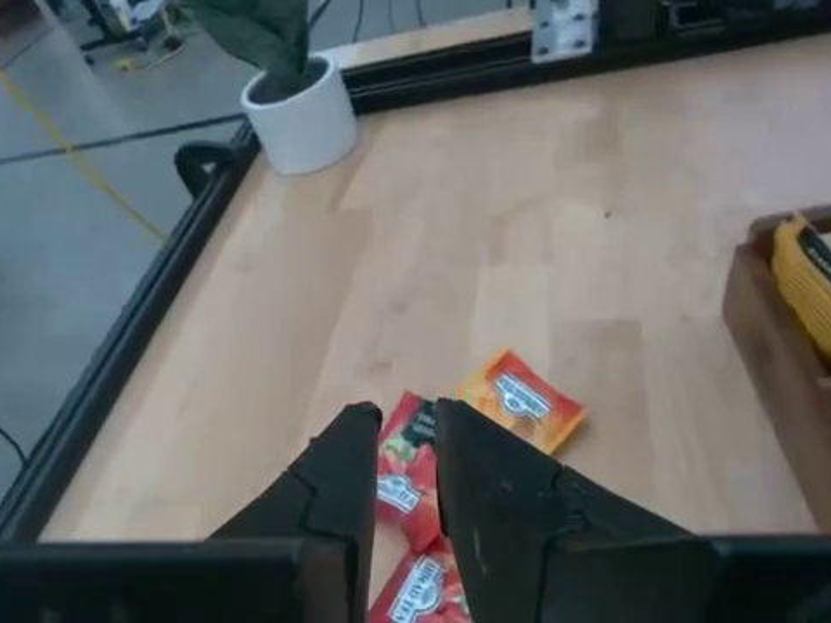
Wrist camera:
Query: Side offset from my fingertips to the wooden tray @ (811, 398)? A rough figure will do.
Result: 7 inches to the right
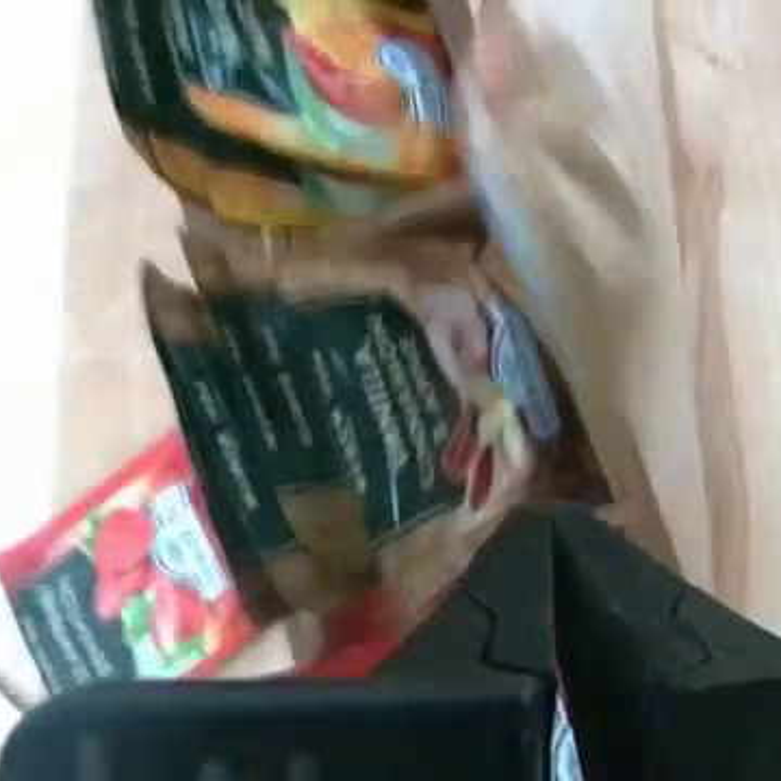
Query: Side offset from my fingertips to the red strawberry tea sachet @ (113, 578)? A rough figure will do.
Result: 4 inches to the left
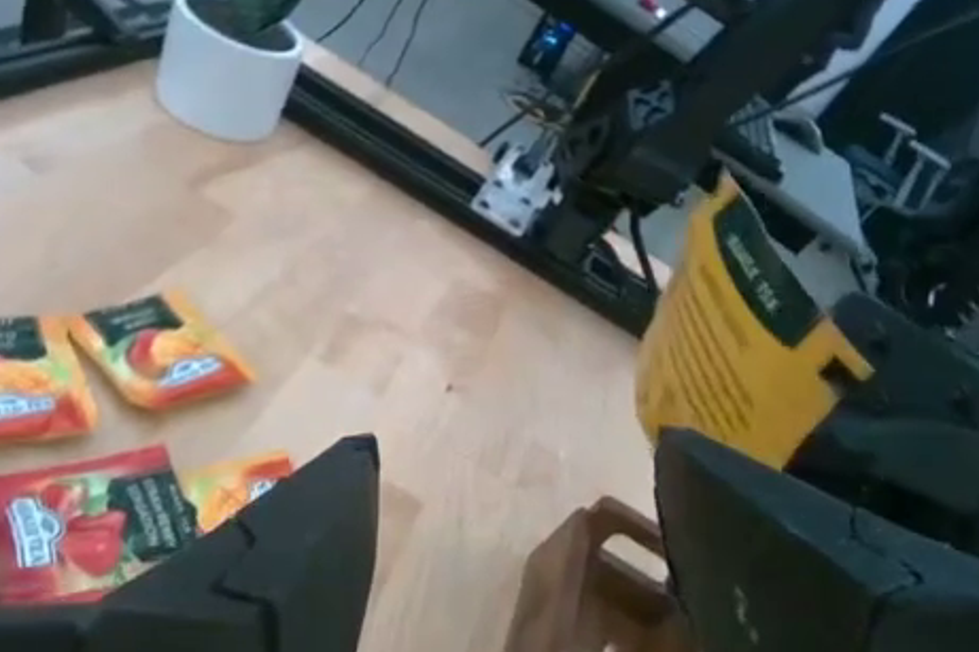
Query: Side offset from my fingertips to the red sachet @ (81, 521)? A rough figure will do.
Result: 6 inches to the left
